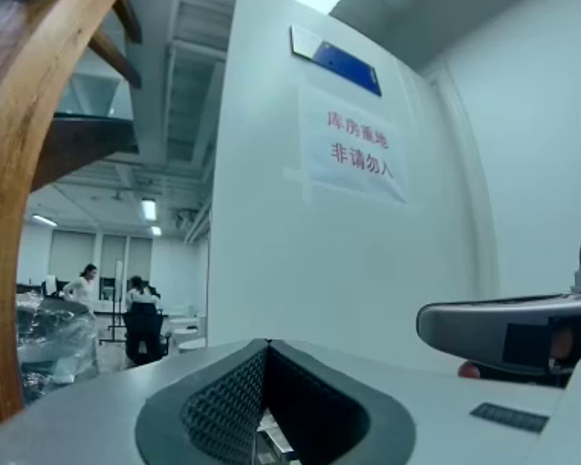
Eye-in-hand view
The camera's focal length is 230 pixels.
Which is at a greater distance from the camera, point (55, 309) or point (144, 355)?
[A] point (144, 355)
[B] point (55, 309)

[A] point (144, 355)

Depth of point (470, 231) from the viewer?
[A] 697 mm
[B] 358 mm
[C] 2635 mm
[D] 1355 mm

[A] 697 mm

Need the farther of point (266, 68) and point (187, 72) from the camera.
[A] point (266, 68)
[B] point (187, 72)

[B] point (187, 72)

